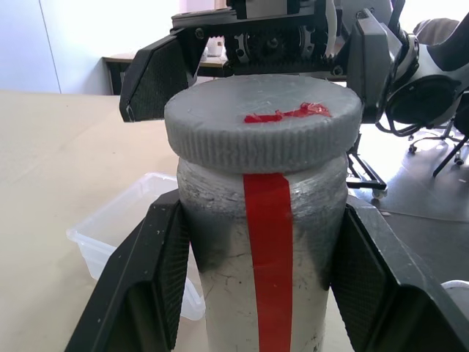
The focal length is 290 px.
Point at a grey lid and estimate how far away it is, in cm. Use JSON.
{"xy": [209, 133], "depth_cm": 6.0}
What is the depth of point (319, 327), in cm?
9.0
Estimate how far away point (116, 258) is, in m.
0.066
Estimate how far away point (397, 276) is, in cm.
5.7
